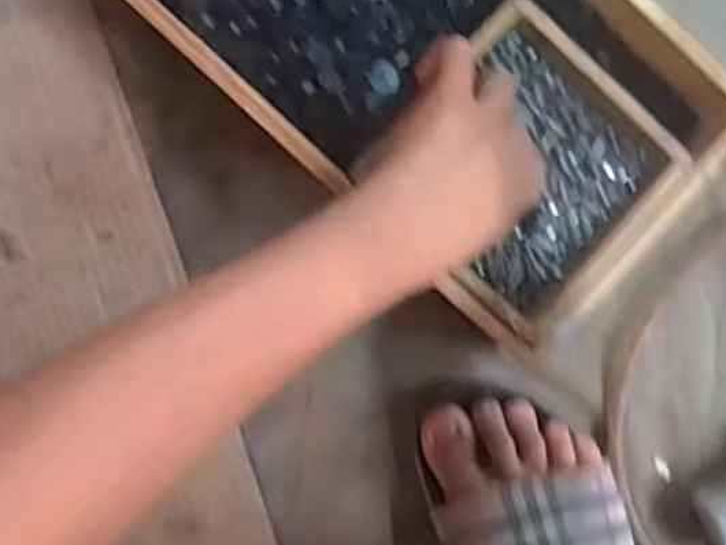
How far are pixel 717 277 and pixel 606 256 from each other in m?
0.12

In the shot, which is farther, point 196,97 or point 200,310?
point 196,97

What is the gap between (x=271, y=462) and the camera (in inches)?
20.90

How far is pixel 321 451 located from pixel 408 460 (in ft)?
0.18

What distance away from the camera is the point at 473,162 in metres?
0.37

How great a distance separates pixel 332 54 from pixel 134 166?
142mm

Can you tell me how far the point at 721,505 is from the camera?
49.1 cm

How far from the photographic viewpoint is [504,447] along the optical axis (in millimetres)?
488

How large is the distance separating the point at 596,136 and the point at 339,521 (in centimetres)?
28.9

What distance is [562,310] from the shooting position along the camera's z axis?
437 millimetres

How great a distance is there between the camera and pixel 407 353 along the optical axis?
53.2cm

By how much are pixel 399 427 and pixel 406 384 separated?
0.092ft

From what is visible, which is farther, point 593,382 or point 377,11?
point 593,382

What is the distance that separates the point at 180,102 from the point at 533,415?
0.955 feet

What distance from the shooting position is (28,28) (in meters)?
0.50

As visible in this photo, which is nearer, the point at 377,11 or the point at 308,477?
the point at 377,11

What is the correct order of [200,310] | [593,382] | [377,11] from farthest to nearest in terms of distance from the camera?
[593,382], [377,11], [200,310]

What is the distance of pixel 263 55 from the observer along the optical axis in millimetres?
459

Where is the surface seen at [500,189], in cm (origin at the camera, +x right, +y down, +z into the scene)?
(6.6, -4.0, 38.2)

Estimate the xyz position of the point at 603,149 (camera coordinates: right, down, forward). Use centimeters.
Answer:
(14.0, -7.1, 45.5)

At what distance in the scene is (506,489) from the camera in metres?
0.48

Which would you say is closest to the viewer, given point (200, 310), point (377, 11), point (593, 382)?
point (200, 310)

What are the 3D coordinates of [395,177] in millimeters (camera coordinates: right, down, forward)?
(14, -41, 344)
